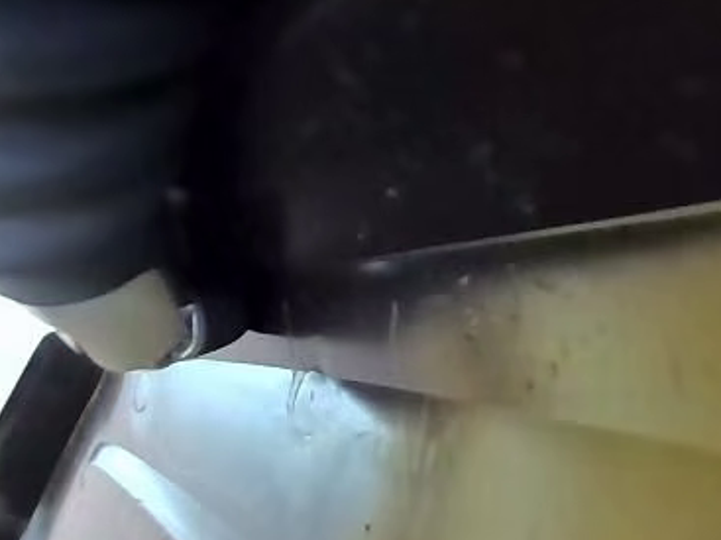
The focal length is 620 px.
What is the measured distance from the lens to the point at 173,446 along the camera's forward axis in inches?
5.20

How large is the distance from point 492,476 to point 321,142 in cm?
4.2

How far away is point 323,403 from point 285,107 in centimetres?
4.3

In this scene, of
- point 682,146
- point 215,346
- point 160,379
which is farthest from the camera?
point 160,379

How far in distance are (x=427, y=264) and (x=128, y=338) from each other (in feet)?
0.166

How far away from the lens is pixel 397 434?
78 mm

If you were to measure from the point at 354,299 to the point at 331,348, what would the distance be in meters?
0.010

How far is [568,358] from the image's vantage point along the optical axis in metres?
0.058

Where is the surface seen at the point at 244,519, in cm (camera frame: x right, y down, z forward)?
(-1.9, 4.1, 10.4)

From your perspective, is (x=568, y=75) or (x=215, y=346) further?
(x=215, y=346)

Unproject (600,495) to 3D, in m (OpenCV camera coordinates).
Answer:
(0.022, 0.021, 0.054)

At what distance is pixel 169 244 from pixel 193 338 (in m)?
0.017

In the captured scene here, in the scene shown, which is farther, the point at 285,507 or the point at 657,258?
the point at 285,507

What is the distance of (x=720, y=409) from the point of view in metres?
0.047

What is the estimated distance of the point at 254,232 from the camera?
0.087m

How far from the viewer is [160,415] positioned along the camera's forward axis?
0.464ft

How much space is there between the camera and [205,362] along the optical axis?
4.96 inches

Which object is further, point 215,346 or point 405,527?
point 215,346

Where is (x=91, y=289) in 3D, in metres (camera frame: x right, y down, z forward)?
(-0.036, 0.003, 0.088)

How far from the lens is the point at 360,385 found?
3.42 inches

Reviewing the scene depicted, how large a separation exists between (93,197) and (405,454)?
0.160 feet

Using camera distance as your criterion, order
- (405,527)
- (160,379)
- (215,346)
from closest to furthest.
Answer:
(405,527)
(215,346)
(160,379)

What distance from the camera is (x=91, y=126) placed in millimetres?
72
